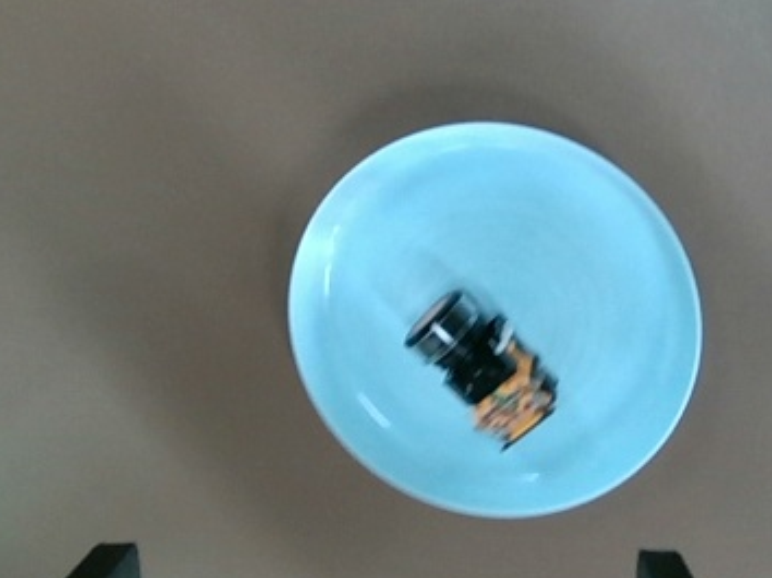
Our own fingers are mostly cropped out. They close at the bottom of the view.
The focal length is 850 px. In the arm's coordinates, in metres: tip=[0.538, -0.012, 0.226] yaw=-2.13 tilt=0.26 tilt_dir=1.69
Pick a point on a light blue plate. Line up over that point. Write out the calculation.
Light blue plate: at (507, 214)
Where the gripper would land: (525, 258)
Gap right in the picture ≈ -0.008 m
Gap up in the picture ≈ 0.021 m
Picture right, in the arm's axes = (cos(yaw), sin(yaw)) = (cos(-2.13), sin(-2.13)) = (-0.531, -0.848)
Picture up, in the arm's axes = (-sin(yaw), cos(yaw)) = (0.848, -0.531)
Move = gap right × picture right + gap up × picture up = -0.008 × (-0.531, -0.848) + 0.021 × (0.848, -0.531) = (0.022, -0.004) m
Goal = tip + move = (0.538, -0.012) + (0.022, -0.004) = (0.560, -0.016) m
Length of the move = √(0.022² + (-0.004)²) = 0.022 m
Lined up before moving (within 0.02 m)? 0.022 ≥ 0.02, so no
